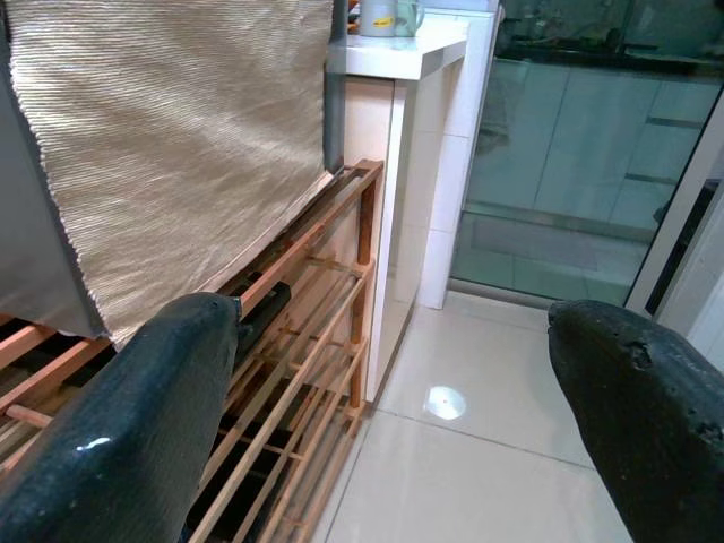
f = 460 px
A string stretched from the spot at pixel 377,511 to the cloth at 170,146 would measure 0.810 m.
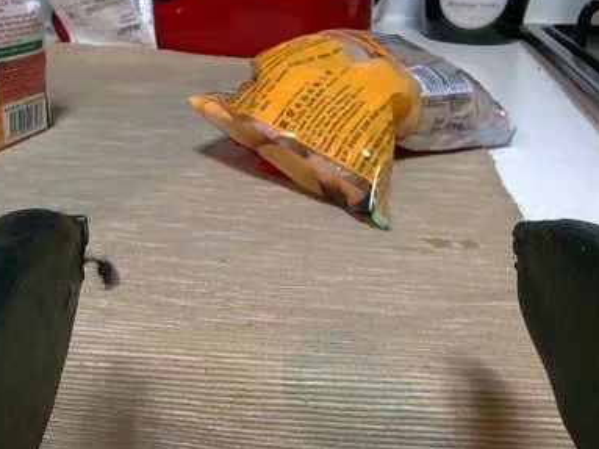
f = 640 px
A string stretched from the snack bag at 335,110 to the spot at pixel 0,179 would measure 0.132 m.
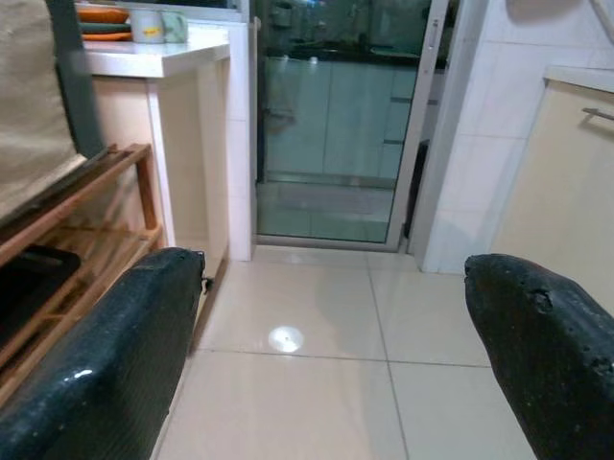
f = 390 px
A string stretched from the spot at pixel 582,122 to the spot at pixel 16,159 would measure 1.175 m.
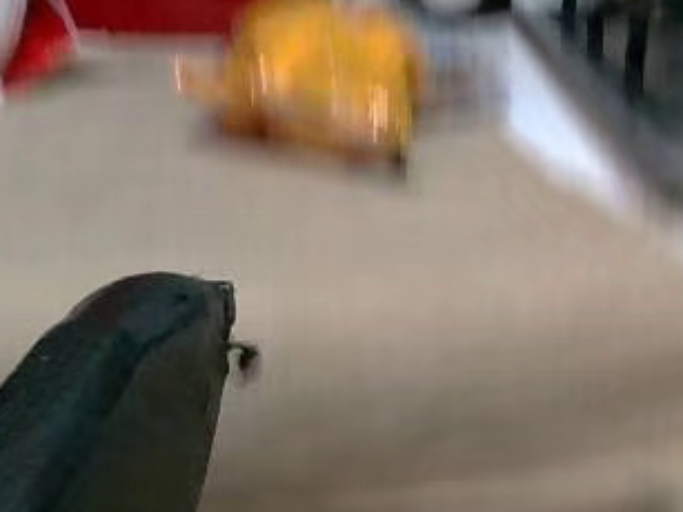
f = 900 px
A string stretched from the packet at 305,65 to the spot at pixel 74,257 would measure 0.108 m.
